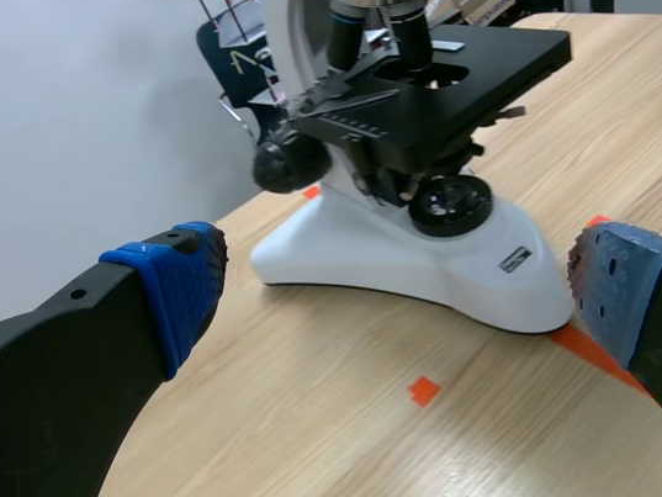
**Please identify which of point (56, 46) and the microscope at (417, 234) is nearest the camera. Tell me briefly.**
The microscope at (417, 234), by the look of it.

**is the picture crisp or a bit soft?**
a bit soft and blurry

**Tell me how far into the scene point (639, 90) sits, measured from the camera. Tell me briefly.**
Maybe 532 millimeters.

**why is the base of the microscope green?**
the microscope's base is actually white, not green.

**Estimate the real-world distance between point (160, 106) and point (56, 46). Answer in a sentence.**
It's about 282 millimeters.

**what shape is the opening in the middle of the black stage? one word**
round

